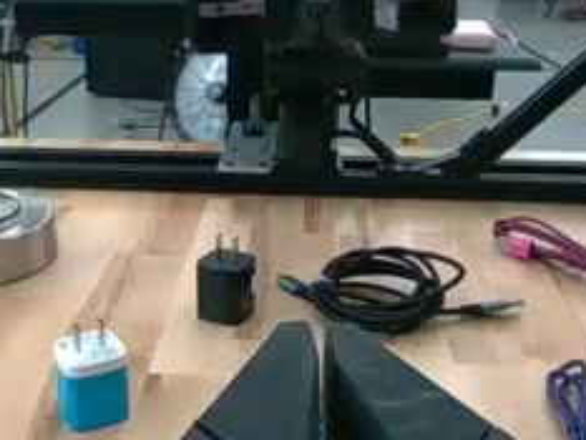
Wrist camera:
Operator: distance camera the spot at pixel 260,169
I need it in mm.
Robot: 819 millimetres
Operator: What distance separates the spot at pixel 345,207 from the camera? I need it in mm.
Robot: 789 millimetres
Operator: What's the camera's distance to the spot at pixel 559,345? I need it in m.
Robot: 0.536 metres
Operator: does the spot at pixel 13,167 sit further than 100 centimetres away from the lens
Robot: nope
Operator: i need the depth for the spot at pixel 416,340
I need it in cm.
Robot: 53.8 centimetres
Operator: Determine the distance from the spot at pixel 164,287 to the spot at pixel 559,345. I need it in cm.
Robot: 27.7 centimetres
